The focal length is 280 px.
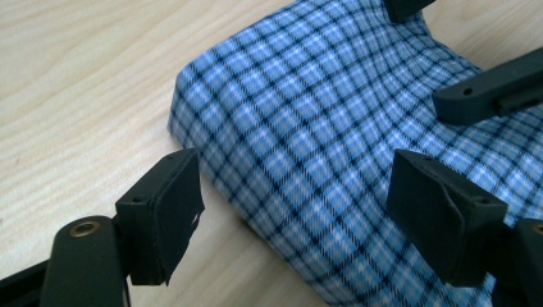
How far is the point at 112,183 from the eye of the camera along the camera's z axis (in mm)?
130

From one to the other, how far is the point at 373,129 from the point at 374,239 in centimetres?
4.5

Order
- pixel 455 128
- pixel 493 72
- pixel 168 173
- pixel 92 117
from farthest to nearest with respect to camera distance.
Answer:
pixel 92 117, pixel 455 128, pixel 493 72, pixel 168 173

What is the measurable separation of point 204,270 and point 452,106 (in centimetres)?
12.2

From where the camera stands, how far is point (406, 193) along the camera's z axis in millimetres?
84

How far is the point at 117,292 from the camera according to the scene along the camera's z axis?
47 millimetres

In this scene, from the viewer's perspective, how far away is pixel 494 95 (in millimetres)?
102

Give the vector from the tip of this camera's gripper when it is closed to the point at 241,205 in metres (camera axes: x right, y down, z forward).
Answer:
(-0.022, 0.014, 0.004)

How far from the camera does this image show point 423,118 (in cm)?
12.6

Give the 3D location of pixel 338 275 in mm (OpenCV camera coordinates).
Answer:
(24, 44, 99)

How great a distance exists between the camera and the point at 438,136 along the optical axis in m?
0.121

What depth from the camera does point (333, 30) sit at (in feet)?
0.411

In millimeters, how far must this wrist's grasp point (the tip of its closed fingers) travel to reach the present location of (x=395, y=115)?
54

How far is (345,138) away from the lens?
0.362 ft

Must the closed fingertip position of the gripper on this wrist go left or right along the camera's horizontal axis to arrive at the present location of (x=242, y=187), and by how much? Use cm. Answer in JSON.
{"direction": "left", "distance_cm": 2.1}

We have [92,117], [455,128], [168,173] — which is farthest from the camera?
[92,117]

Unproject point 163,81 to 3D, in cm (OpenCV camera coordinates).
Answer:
(-6.1, -4.1, 15.7)

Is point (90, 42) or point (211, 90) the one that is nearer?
point (211, 90)

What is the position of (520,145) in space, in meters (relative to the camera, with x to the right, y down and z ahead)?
(0.108, -0.004, 0.119)

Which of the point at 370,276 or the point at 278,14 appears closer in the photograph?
the point at 370,276

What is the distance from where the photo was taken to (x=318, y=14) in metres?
0.128

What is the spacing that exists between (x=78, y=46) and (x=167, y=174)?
13.5 cm

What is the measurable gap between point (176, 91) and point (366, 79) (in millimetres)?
84

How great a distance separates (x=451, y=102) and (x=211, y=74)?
96 millimetres

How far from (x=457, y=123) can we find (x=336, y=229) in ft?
0.230

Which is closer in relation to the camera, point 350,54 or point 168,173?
point 168,173

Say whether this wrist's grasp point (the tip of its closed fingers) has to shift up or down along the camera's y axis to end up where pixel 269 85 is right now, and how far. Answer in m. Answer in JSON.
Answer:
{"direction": "up", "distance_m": 0.035}
